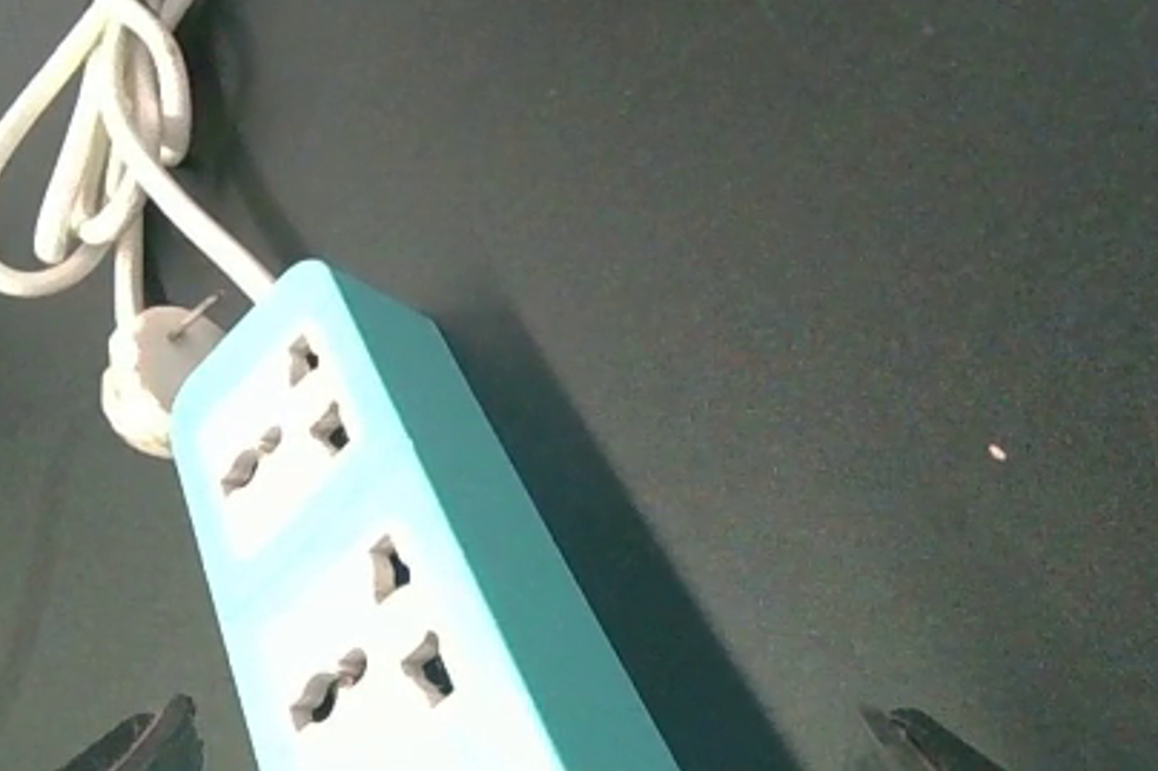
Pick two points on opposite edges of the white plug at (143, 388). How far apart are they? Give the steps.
Physical size ≈ 3.1 cm
Edges: (122, 436), (179, 308)
Apparent size = √((179 − 122)² + (436 − 308)²) = 140 px
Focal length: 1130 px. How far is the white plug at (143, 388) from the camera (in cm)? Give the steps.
Distance = focal length × physical size ÷ apparent size = 1130 × 3.1 ÷ 140 = 25.0 cm
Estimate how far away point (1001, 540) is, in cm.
14.3
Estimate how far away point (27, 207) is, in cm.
38.1
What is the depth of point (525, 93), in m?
0.234
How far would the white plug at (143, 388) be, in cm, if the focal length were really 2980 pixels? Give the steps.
Distance = focal length × physical size ÷ apparent size = 2980 × 3.1 ÷ 140 = 66.0 cm
